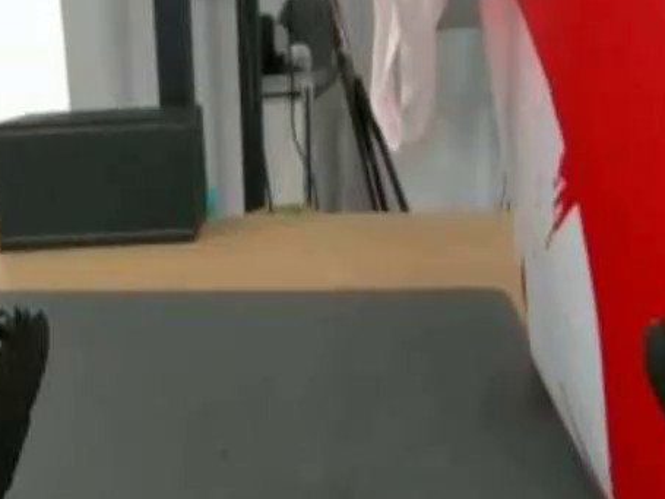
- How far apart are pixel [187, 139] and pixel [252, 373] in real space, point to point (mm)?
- approx. 295 mm
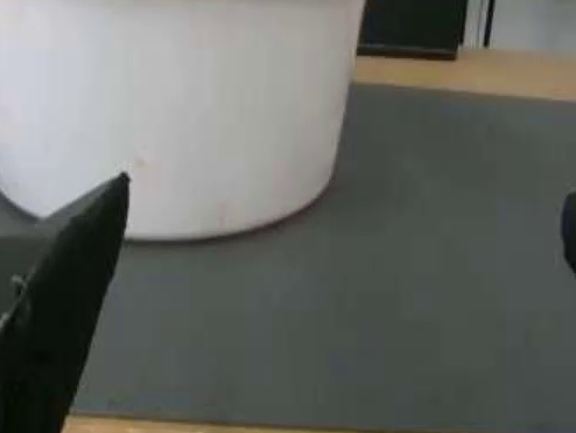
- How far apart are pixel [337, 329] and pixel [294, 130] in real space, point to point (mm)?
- approx. 80 mm
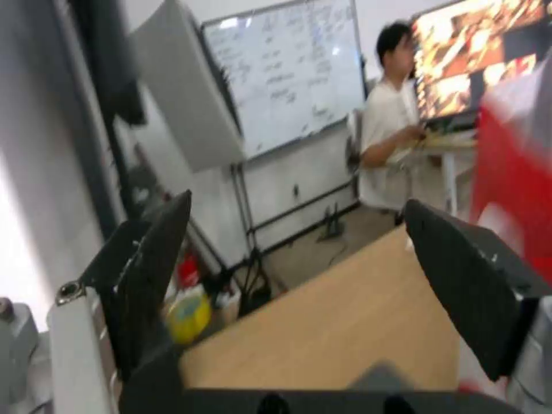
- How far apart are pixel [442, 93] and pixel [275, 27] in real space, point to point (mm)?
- approx. 1958 mm
